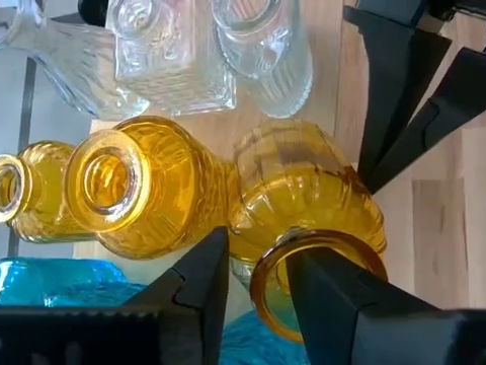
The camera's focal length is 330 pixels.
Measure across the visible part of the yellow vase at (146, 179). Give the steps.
Actual size ≈ 6.4 cm
Edges: (124, 122), (173, 249)
Size in pixels = √((173 − 124)² + (249 − 122)²) = 136 px
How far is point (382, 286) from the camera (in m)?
0.066
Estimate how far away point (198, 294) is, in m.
0.063
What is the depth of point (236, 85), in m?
0.232
